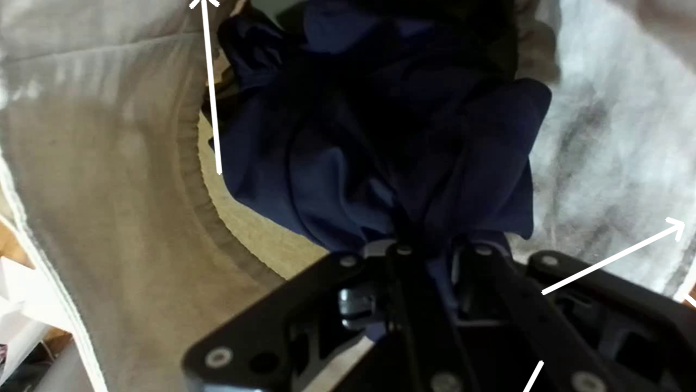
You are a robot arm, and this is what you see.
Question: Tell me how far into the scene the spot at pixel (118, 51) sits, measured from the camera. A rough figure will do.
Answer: I'd estimate 20 centimeters.

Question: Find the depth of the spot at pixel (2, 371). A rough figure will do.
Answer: It's roughly 126 centimeters from the lens.

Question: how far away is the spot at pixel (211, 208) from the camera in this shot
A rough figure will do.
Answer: Close to 42 centimeters.

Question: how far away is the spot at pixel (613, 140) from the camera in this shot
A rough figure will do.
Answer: The camera is 20 centimeters from the spot at pixel (613, 140).

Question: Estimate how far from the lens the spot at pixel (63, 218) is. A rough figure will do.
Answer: I'd say 19 centimeters.

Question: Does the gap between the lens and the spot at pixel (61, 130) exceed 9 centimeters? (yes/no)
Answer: Yes.

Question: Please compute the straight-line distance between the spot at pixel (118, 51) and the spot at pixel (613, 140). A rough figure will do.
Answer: ~25 centimeters

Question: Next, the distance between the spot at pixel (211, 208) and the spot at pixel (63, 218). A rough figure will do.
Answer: That's roughly 23 centimeters.

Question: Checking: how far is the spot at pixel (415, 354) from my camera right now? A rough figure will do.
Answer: Close to 8 centimeters.

